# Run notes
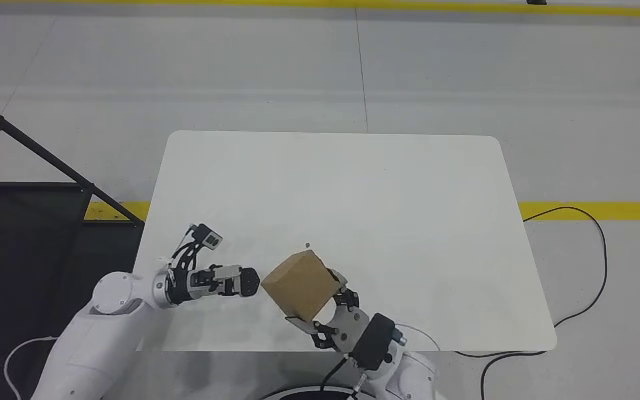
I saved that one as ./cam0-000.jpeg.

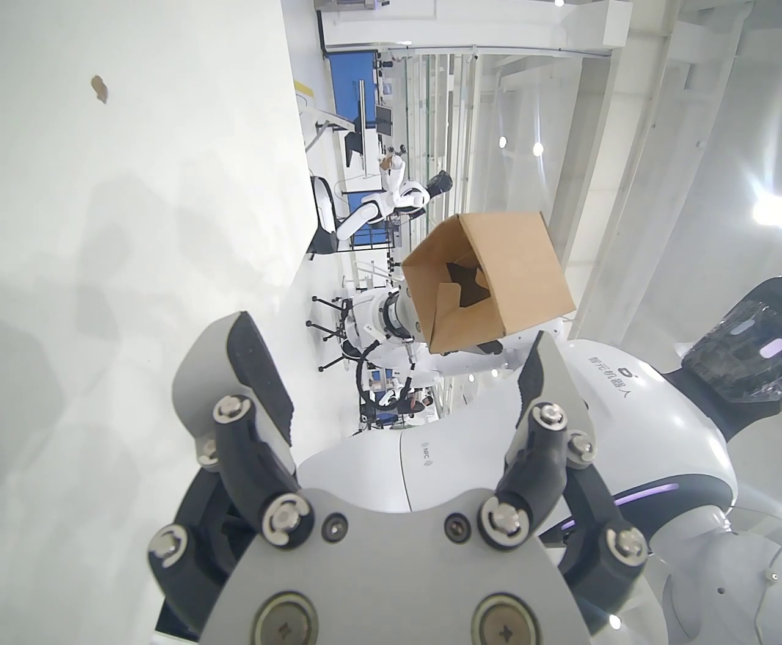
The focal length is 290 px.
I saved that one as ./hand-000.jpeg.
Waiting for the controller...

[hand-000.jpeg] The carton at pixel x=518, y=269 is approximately 7.8 centimeters in width.
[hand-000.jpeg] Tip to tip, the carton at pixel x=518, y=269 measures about 11.1 centimeters.
